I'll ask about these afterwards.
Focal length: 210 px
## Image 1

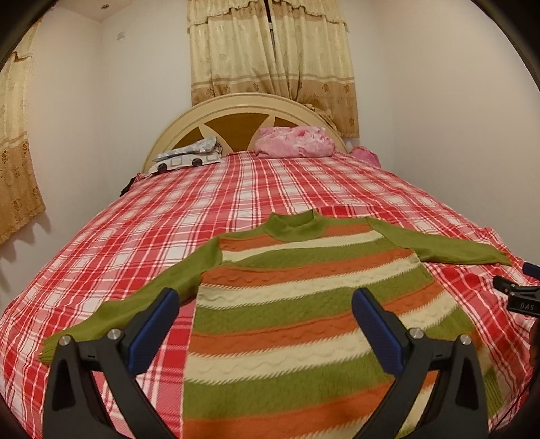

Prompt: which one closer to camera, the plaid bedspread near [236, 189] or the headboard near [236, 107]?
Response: plaid bedspread

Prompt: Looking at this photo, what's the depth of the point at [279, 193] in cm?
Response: 73.2

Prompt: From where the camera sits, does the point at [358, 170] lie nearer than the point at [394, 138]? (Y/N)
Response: Y

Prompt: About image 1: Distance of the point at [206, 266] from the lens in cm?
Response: 39.0

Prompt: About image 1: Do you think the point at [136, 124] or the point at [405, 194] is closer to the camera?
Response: point at [405, 194]

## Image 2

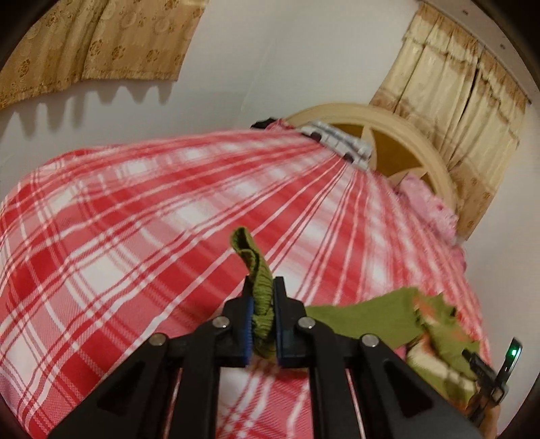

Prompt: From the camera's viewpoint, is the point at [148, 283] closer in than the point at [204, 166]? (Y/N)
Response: Y

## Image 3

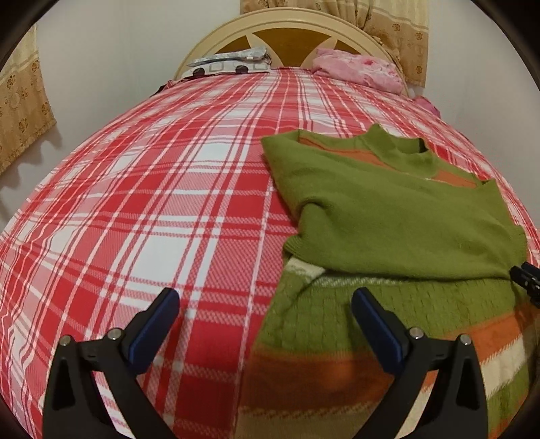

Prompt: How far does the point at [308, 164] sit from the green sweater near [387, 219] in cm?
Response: 8.4

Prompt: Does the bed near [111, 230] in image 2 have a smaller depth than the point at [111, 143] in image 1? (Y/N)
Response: Y

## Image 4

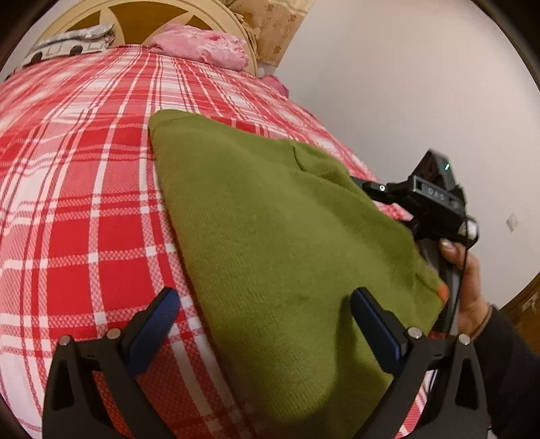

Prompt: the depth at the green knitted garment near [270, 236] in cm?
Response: 11.7

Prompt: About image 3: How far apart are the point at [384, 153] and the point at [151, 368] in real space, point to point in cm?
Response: 35.1

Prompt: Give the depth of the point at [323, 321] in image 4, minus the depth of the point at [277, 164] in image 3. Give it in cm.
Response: -9.7

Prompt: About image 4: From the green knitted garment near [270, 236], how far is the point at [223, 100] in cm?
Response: 40.4

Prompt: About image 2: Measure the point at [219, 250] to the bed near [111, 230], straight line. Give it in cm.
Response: 14.8

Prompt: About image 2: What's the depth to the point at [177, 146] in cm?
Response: 45.8

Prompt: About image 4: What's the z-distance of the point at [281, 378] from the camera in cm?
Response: 7.8

